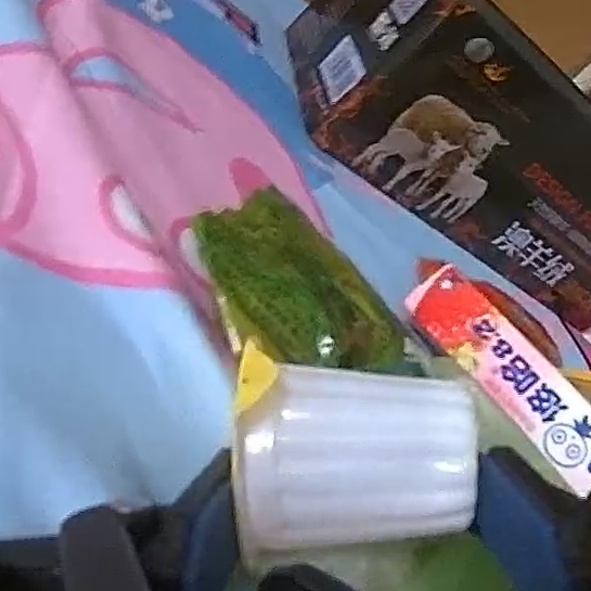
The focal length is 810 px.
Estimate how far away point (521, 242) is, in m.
0.370
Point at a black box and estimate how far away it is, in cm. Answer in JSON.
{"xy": [428, 94], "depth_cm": 31.1}
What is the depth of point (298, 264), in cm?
22.1
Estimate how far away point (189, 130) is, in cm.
24.8
